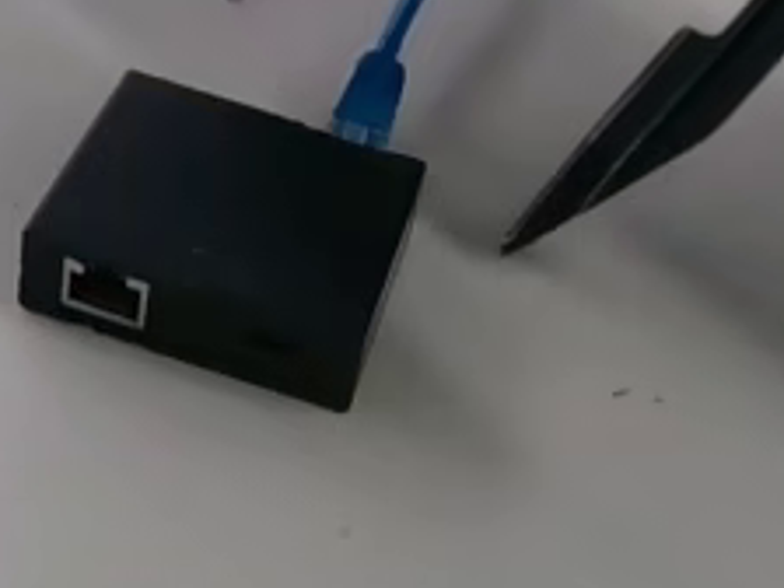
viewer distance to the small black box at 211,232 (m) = 0.204
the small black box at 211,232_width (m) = 0.051
